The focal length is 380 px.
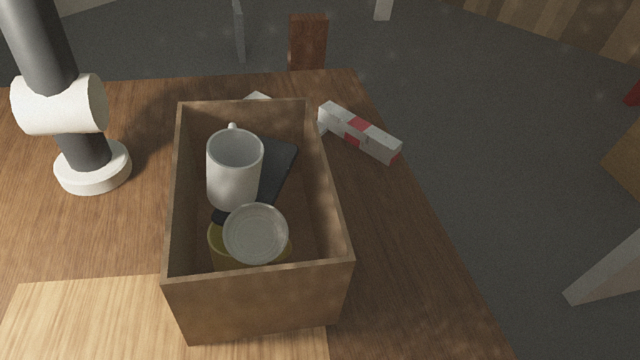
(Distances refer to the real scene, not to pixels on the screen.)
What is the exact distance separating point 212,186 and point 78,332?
0.265 meters

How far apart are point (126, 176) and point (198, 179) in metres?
0.125

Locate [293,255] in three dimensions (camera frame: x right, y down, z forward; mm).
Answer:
(-42, 119, 595)

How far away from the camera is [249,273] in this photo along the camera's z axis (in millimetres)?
384

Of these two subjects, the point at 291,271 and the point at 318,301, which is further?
the point at 318,301

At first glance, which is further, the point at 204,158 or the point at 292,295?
the point at 204,158

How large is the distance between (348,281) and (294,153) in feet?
0.674

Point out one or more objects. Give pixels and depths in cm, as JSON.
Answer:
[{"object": "bowl", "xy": [255, 233], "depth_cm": 48.9}, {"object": "box", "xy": [360, 133], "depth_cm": 75.9}, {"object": "mug", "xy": [233, 181], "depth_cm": 44.4}]

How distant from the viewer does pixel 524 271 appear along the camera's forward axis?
4.914 feet

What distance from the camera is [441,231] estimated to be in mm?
658

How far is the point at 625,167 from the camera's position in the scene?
1862mm

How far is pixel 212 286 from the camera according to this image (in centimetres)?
38.9

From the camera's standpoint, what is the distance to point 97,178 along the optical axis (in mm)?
625

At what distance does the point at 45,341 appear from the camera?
0.481m

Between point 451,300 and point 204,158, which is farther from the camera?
point 204,158

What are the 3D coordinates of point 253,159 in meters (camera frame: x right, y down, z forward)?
(-0.087, -0.027, 0.495)

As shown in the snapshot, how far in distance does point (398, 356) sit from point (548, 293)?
1223 millimetres

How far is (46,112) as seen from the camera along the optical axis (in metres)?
0.531
